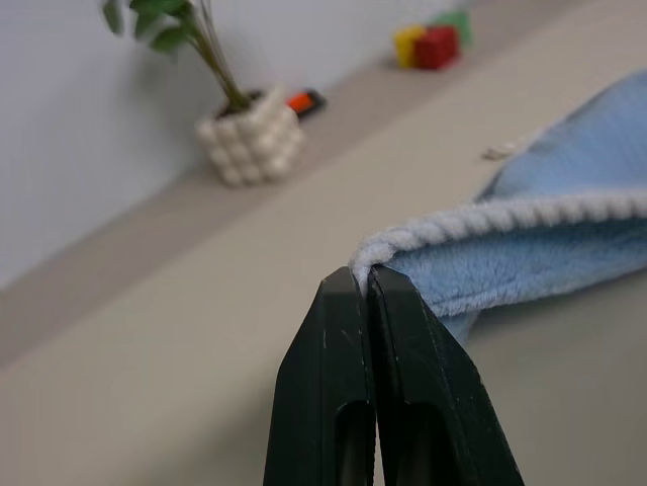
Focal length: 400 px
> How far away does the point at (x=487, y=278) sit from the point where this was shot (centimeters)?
11.1 centimeters
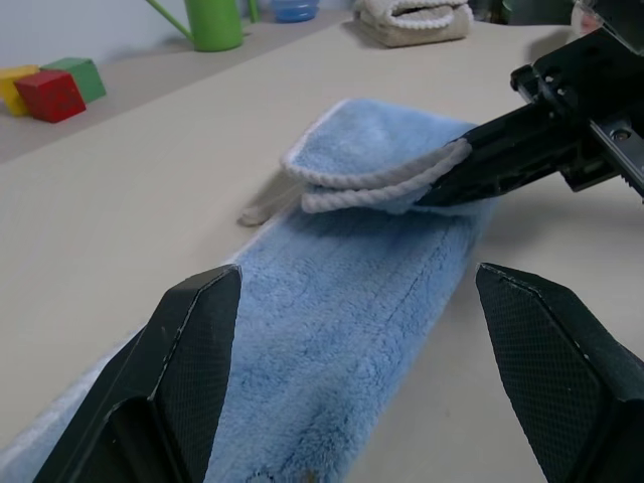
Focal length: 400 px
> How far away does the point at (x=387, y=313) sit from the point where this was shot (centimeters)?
17.2 centimeters
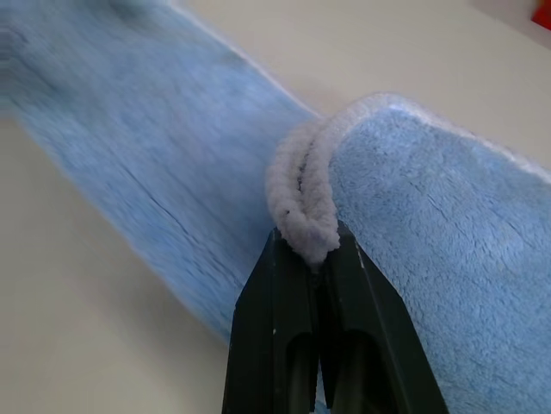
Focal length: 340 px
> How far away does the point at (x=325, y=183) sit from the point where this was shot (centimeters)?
8.1 centimeters
